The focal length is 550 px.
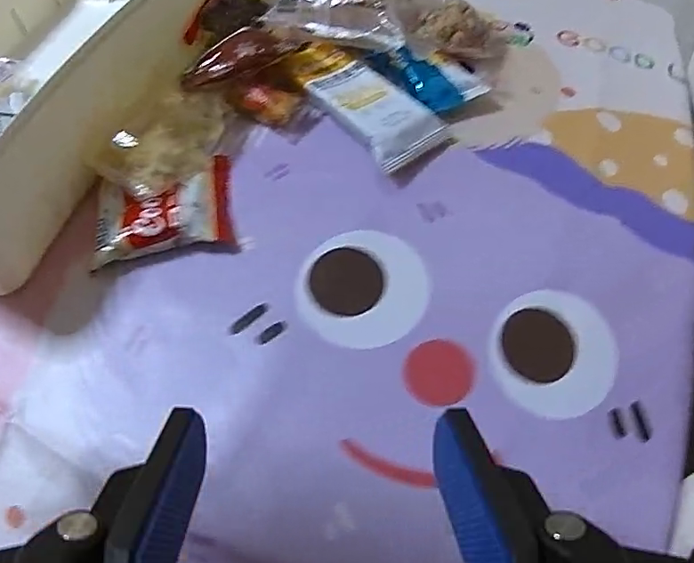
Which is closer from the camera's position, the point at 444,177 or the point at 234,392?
the point at 234,392

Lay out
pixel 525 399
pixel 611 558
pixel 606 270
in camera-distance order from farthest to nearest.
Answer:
pixel 606 270, pixel 525 399, pixel 611 558

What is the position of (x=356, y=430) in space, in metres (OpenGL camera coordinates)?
(0.005, -0.067, -0.238)

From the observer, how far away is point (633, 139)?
317mm

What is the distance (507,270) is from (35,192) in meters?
0.26

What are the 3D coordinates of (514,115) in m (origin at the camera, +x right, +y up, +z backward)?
(0.109, 0.107, -0.330)

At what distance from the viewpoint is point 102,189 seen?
0.30 m

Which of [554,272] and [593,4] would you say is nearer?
[554,272]

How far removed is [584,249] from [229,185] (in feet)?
0.67

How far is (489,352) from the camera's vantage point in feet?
0.83

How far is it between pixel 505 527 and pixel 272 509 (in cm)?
16.5

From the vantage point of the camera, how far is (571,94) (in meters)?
0.34

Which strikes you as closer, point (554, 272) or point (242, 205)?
point (554, 272)

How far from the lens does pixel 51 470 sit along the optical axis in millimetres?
233

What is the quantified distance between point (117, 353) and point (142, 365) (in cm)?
1.7

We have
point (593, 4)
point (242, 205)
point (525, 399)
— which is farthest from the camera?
point (593, 4)

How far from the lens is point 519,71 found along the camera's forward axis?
13.87 inches

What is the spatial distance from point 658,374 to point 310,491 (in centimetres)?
17.9

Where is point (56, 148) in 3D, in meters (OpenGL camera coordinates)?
(-0.164, 0.075, -0.271)

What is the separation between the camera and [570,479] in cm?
21.9

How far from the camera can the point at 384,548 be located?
211 mm

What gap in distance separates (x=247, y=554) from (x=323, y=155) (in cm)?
22.4

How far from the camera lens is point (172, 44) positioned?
33.6 centimetres
